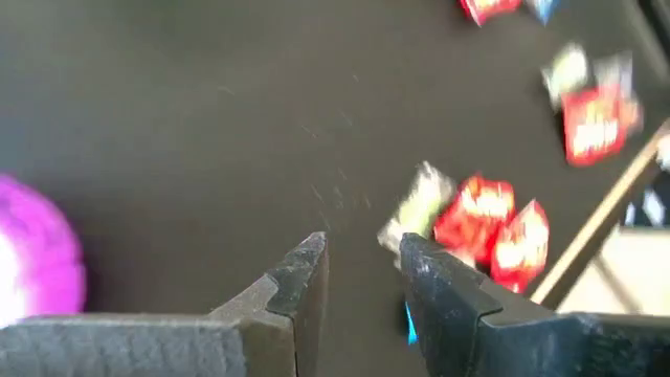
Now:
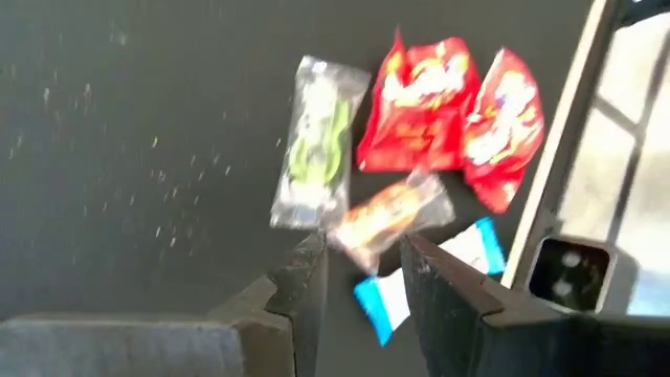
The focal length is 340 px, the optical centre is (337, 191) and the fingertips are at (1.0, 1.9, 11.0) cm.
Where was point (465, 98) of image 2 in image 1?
[505, 221]
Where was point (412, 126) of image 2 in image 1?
[470, 224]
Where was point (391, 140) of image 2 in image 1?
[455, 228]
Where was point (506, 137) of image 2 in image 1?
[522, 257]
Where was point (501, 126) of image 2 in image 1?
[521, 246]
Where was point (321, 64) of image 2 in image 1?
[433, 169]
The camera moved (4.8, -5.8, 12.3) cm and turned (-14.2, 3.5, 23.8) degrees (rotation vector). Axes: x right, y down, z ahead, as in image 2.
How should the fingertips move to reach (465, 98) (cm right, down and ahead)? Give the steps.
In image 1: (505, 221)
Lens distortion: small
Corrected for the turn = (505, 221) rotated by (14.2, -3.5, -23.8) degrees = (466, 72)
Parallax in y = 72 - 98 = -26 px
Pixels from centre = 72 - 191 = -119 px
Depth = (focal length * move down - pixels from centre * move ahead) / parallax = (340 * (-5.8) - (-119) * 12.3) / (-26) = (-1972 - (-1463.7)) / (-26) = -508.3 / (-26) = 19.6 cm
Right of the camera = (x - centre x) * depth / focal length = (465 - 337) * 19.6 / 340 = 7.4 cm
Down from the camera = (y - centre y) * depth / focal length = (98 - 191) * 19.6 / 340 = -5.4 cm
Offset = (right, down, depth) - fingertips = (7.4, -5.4, 19.6) - (1.0, 1.9, 11.0) = (6.4, -7.3, 8.6) cm
Would closing now pinch that exact spot? no
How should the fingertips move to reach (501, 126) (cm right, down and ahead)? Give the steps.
In image 1: (521, 246)
Lens distortion: small
Corrected for the turn = (521, 246) rotated by (14.2, -3.5, -23.8) degrees = (488, 89)
Parallax in y = 89 - 126 = -37 px
Pixels from centre = 89 - 191 = -102 px
Depth = (focal length * move down - pixels from centre * move ahead) / parallax = (340 * (-5.8) - (-102) * 12.3) / (-37) = (-1972 - (-1254.6)) / (-37) = -717.4 / (-37) = 19.4 cm
Right of the camera = (x - centre x) * depth / focal length = (501 - 337) * 19.4 / 340 = 9.4 cm
Down from the camera = (y - centre y) * depth / focal length = (126 - 191) * 19.4 / 340 = -3.7 cm
Offset = (right, down, depth) - fingertips = (9.4, -3.7, 19.4) - (1.0, 1.9, 11.0) = (8.4, -5.6, 8.4) cm
Would closing now pinch that exact spot? no
